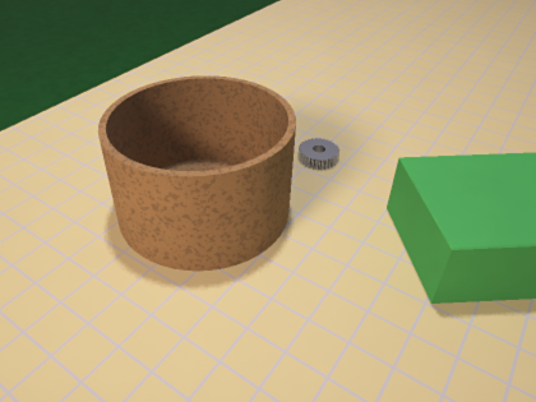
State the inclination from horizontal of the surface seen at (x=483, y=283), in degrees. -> 90
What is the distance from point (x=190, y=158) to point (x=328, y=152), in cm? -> 9.6
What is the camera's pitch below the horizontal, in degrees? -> 40
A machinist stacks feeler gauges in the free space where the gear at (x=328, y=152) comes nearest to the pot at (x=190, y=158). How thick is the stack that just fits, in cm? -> 2.7
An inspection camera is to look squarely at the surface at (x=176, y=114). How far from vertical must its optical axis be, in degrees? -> 90
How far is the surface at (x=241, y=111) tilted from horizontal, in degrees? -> 90
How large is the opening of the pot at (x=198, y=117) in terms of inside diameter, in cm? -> 9.8
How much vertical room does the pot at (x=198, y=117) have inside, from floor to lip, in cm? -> 6.1
